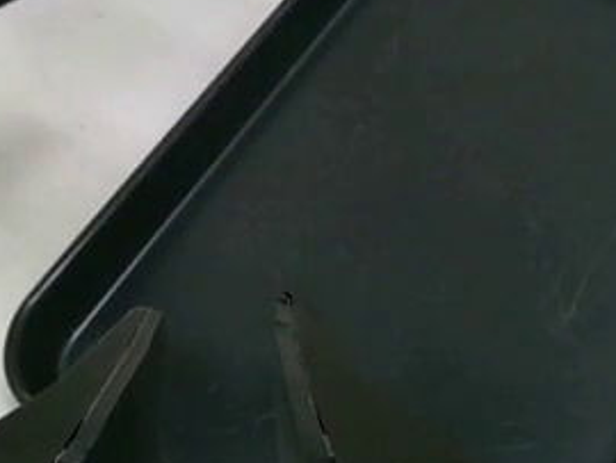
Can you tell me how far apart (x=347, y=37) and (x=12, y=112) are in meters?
0.18

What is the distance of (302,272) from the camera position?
1.243 ft

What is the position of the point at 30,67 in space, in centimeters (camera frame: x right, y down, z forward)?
(-15.5, -9.2, 49.1)

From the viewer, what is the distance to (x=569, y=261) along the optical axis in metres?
0.36

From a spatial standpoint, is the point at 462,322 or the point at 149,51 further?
the point at 149,51

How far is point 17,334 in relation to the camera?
36.1cm

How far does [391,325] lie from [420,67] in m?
0.14

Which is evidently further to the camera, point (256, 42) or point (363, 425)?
point (256, 42)

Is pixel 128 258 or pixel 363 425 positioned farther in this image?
pixel 128 258

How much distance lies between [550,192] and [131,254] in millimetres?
182

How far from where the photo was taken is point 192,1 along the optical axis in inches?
19.56

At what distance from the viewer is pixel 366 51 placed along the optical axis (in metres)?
0.45

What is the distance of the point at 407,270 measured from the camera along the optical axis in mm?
370

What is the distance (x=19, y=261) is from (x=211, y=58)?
0.475 ft

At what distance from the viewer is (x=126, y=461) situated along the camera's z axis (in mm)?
113

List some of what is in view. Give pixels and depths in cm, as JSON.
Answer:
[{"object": "tray", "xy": [541, 110], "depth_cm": 40.5}]

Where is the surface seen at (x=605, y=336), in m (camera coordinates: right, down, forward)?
(0.109, 0.038, 0.338)

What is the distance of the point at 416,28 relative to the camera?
450mm
